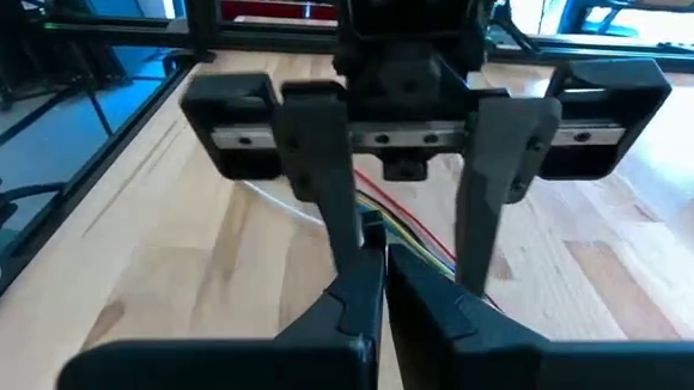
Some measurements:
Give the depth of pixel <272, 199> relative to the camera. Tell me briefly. Close to 271 mm.
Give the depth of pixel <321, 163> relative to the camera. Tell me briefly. Close to 144 mm.
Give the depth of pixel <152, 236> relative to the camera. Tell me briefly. Close to 236 mm.
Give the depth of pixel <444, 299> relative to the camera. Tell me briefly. Close to 71 mm.
